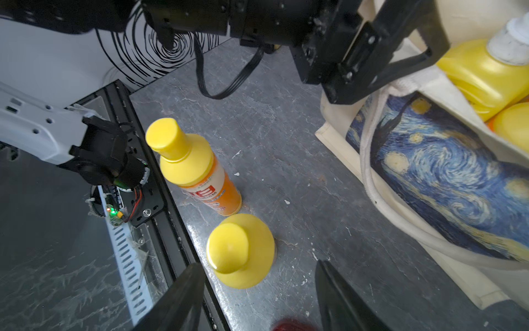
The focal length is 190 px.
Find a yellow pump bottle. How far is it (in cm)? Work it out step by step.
Pixel: (191, 168)
Endpoints: (171, 182), (214, 155)
Size in the image = √((214 - 171)² + (182 - 155)²) = 51 px
Actual size ≈ 4.9 cm
Depth = focal length · actual size / size in the image = 190 · 4.9 / 51 = 18.3 cm
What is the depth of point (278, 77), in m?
0.485
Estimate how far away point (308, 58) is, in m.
0.133
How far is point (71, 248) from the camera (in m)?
0.362
